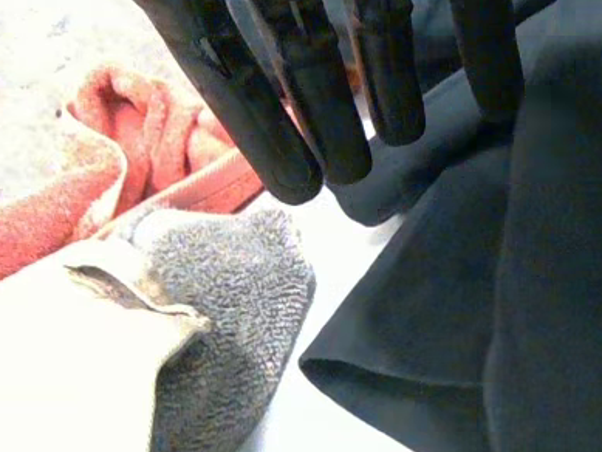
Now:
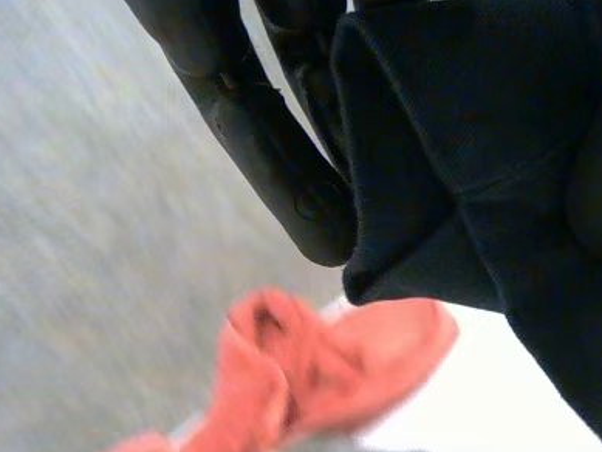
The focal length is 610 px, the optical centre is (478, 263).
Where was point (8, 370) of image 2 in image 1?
out of view
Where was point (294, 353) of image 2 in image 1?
[155, 138]
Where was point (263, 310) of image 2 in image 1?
[110, 88]
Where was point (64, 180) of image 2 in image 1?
out of view
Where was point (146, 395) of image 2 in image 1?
hidden
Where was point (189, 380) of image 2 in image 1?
hidden
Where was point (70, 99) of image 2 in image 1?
out of view
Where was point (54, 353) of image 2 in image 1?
out of view
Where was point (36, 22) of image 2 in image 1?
out of view
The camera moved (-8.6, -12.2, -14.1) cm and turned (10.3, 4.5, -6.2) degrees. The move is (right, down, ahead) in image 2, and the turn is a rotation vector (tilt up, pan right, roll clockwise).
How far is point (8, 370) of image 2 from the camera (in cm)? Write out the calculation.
Match in image 1: out of view, so can't triangulate
Depth by eye ~ 54.9 cm
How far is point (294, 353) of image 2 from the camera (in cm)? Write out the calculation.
Match in image 1: (155, 138)
Lens distortion: small
Corrected for the turn = (155, 138) rotated by (-10.3, -4.5, 6.2) degrees = (110, 209)
Parallax in x = 110 - 294 = -184 px
Pixels from centre = 110 - 478 = -368 px
Depth = (focal length * move right - pixels from centre * move ahead) / parallax = (610 * (-8.6) - (-368) * (-14.1)) / (-184) = (-5246 - 5188.8) / (-184) = -10434.8 / (-184) = 56.7 cm
